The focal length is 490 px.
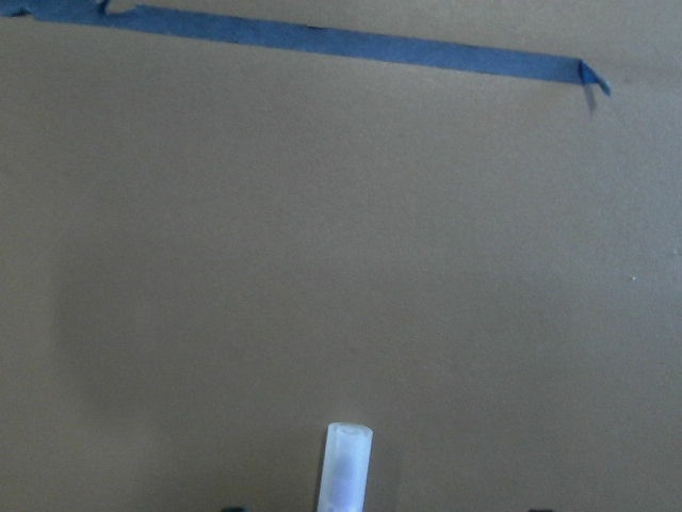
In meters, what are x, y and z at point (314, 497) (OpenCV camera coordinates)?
(-0.010, 0.088, 0.179)

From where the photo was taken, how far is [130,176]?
7.11 inches

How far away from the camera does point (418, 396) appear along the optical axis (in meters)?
0.18

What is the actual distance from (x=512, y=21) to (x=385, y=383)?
0.475ft

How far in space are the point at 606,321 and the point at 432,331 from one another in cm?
6.6

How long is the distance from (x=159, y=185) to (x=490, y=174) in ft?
0.40

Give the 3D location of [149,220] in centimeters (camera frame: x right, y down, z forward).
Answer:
(-7.0, -1.2, 18.0)

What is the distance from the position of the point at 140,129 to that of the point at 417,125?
0.337 feet

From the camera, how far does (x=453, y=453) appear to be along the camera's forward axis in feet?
0.59

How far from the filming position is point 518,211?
185 millimetres

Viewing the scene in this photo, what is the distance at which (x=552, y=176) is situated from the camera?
0.19 metres

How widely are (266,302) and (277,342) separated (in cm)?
1.5

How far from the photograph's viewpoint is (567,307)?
18.5cm

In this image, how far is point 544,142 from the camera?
18.7cm

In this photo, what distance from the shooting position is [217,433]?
178 mm

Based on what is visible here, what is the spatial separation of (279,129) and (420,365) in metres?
0.10

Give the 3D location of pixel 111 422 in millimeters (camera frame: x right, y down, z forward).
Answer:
(-83, 61, 177)

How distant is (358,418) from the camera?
7.10 inches
